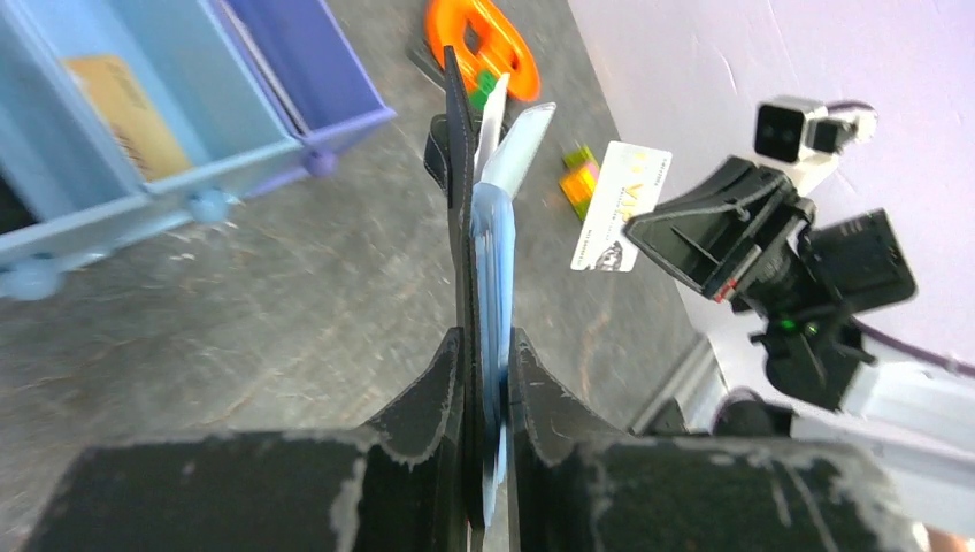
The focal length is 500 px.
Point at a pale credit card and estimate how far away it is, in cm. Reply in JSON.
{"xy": [635, 167], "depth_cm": 31.3}
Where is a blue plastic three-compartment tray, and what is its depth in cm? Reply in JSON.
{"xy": [99, 209], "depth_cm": 17.7}
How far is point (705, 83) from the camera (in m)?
0.704
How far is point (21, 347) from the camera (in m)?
0.207
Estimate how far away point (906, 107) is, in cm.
58.7
